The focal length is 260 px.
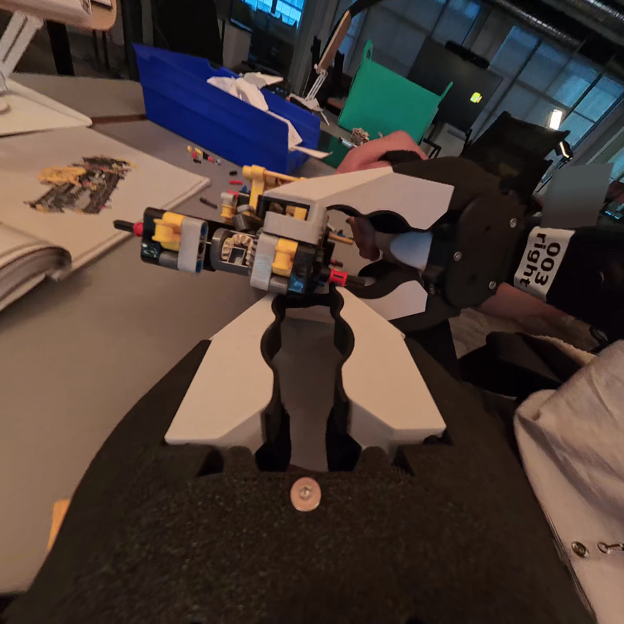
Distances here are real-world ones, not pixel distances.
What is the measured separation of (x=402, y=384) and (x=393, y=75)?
148.3cm

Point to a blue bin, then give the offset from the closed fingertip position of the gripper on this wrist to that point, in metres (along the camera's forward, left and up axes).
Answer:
(216, 111), offset (0.290, 0.162, 0.324)

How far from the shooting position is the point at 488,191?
15.2 centimetres

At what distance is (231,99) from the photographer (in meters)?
0.423

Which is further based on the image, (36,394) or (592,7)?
(592,7)

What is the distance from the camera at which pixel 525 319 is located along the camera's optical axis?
7.270 feet

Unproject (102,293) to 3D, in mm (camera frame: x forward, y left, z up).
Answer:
(214, 172, 15)

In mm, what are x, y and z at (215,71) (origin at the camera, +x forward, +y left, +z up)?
(576, 213, 529)

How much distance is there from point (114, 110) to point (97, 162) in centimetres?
22.6

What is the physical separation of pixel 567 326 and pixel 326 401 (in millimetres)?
3358

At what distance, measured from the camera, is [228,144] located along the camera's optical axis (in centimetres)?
47.4

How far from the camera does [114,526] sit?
0.159 feet

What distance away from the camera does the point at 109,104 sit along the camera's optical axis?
18.84 inches

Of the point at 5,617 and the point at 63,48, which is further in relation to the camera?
the point at 63,48

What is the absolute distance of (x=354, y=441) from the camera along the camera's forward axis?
0.201 metres

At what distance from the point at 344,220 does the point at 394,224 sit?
366mm

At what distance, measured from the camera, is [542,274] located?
0.493ft

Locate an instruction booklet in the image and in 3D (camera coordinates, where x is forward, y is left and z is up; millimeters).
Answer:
[84, 189], at (292, 253, 137)
